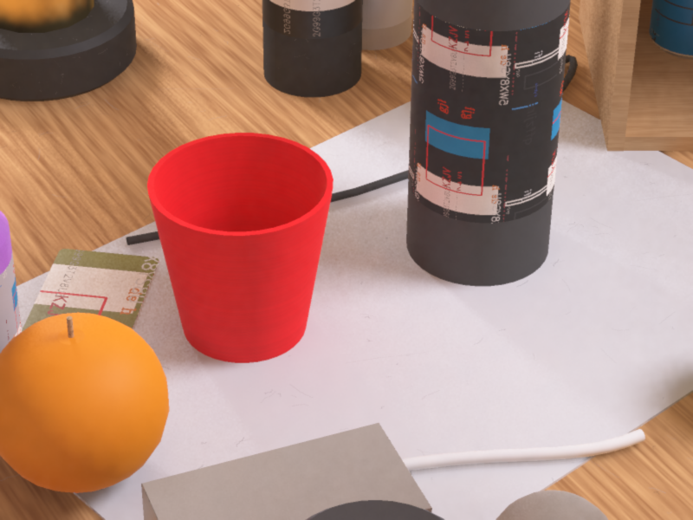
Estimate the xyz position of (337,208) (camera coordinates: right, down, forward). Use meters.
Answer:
(-0.005, -0.028, 1.031)

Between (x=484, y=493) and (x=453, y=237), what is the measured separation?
16.2cm

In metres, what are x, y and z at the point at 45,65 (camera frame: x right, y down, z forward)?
(-0.177, -0.114, 1.105)

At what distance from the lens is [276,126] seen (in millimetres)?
1102

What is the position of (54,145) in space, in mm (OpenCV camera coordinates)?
(-168, -66, 1084)

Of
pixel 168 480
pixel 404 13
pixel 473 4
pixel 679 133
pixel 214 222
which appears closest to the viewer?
pixel 168 480

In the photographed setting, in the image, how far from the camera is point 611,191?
1.047 m

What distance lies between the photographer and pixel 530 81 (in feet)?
2.977

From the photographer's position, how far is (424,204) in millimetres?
962

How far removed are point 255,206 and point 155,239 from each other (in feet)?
0.265

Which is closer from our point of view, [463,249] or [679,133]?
[463,249]

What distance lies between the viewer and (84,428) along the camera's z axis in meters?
0.801

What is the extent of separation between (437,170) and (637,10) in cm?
16.8

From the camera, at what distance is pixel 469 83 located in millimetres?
905

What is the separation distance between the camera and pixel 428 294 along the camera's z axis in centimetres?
96.9

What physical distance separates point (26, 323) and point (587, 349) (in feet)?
0.921

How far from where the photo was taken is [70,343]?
81.3 cm

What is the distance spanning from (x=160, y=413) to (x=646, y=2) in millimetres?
520

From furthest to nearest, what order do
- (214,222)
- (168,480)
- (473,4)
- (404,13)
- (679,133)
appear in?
(404,13) → (679,133) → (214,222) → (473,4) → (168,480)

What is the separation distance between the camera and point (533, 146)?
932mm

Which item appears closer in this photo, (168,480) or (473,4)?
(168,480)

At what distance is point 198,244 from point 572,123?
0.317 metres
